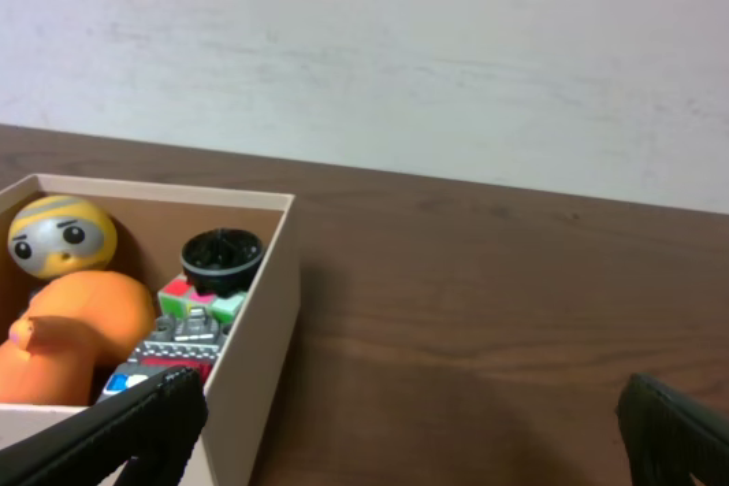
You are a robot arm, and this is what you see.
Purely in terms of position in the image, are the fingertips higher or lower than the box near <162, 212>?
Lower
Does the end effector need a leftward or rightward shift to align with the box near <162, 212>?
Left
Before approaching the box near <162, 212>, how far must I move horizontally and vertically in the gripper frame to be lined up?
Left: 0.173 meters, down: 0.037 meters
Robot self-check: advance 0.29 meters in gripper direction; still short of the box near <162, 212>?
No
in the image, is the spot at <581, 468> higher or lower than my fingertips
Lower
